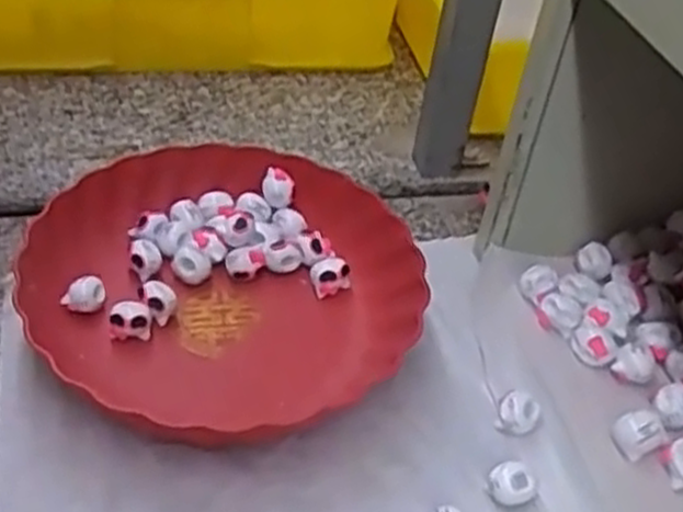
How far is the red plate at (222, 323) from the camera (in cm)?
54.7
